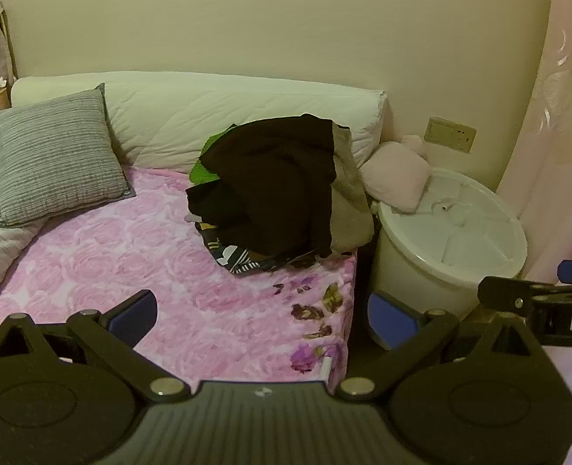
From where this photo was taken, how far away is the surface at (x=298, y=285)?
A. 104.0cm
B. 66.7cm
B
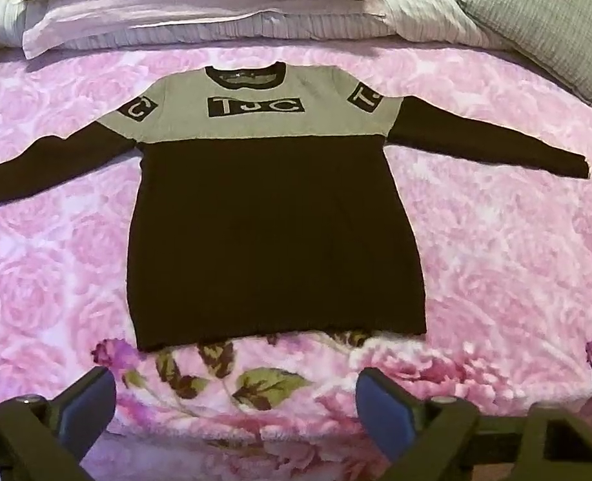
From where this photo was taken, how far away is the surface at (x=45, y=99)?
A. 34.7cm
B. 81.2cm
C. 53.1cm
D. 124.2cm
B
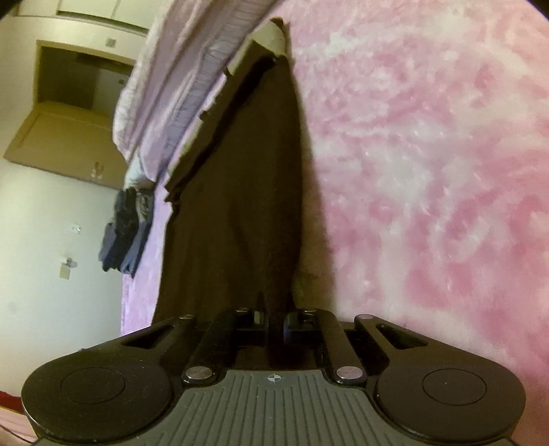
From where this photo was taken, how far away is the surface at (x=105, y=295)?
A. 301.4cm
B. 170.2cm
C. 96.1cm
B
